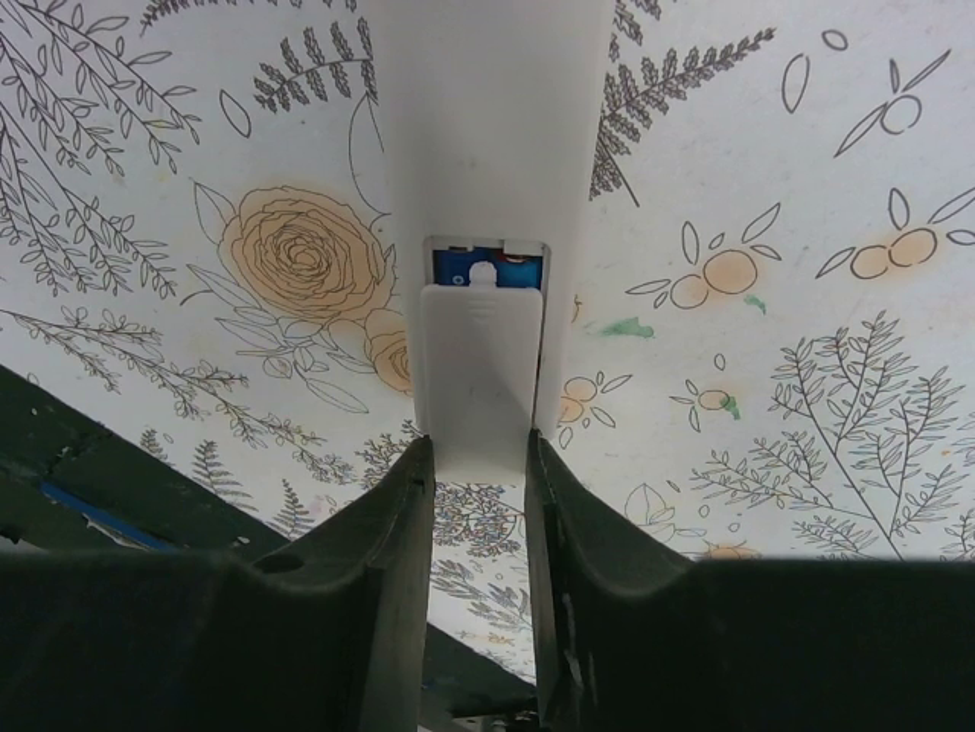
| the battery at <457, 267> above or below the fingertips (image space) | above |
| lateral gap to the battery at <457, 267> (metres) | 0.004 to the left |
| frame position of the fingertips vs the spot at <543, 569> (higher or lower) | higher |
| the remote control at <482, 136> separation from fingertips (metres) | 0.079 |
